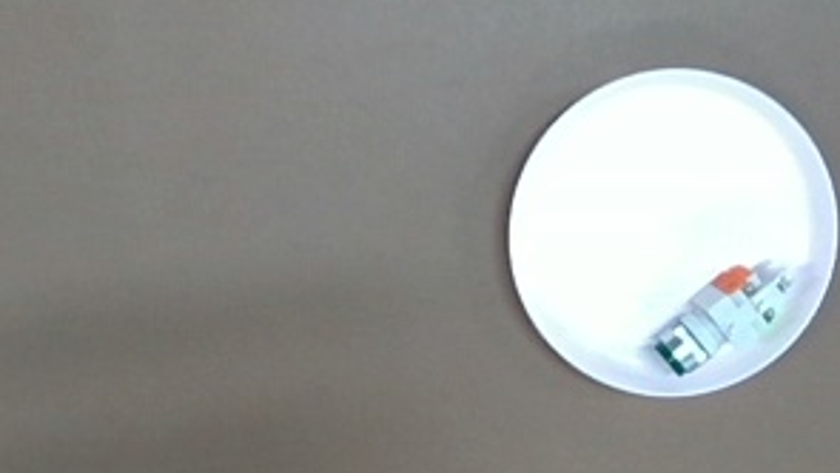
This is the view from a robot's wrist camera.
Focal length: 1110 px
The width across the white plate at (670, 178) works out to 18.3 centimeters.
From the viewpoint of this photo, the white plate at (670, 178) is 62.4 centimeters away.
